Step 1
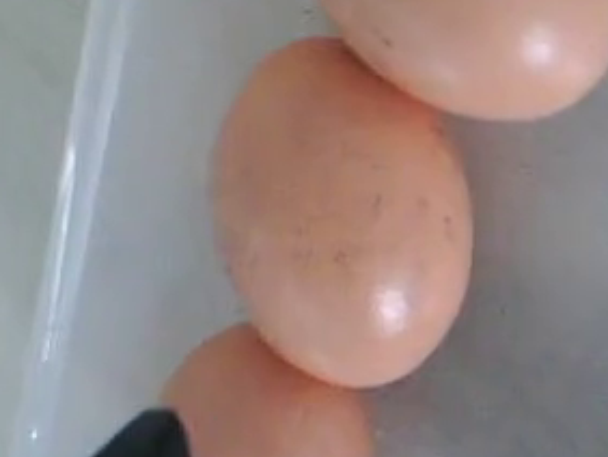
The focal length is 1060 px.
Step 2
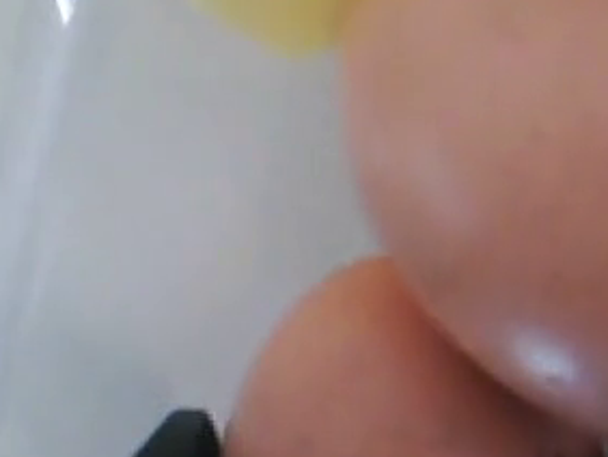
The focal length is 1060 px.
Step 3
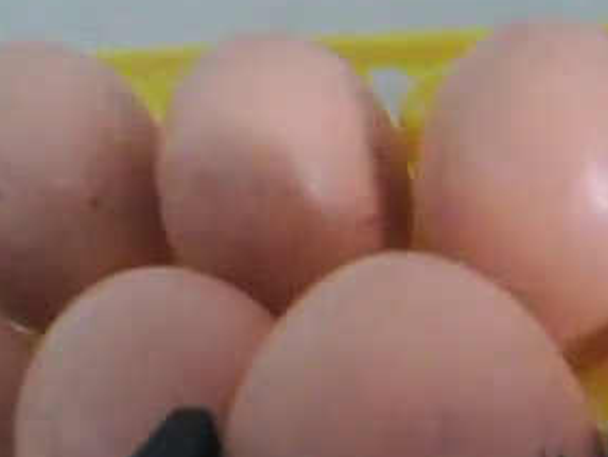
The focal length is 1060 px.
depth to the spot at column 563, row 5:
9.8 in.
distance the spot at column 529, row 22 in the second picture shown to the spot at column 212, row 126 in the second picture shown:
3.2 in.
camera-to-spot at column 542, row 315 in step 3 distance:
5.7 in.
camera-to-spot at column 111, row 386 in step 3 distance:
5.5 in.
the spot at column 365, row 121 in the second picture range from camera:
3.6 in.
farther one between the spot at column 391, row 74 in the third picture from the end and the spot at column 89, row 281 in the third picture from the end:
The spot at column 89, row 281 in the third picture from the end.
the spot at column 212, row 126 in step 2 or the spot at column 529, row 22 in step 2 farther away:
The spot at column 212, row 126 in step 2.
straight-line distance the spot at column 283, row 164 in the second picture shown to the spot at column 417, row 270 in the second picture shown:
2.4 in.
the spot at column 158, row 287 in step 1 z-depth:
9.3 in.
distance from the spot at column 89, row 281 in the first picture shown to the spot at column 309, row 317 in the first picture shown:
3.6 in.
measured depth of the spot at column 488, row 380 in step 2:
3.9 in.
